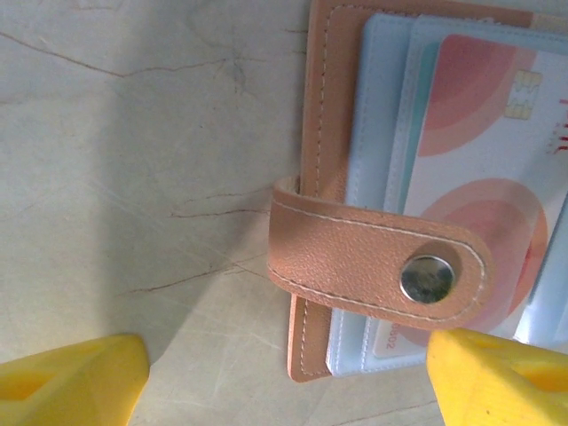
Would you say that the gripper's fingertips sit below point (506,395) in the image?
No
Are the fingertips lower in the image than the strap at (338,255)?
Yes
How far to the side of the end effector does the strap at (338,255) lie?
Right 1.1cm
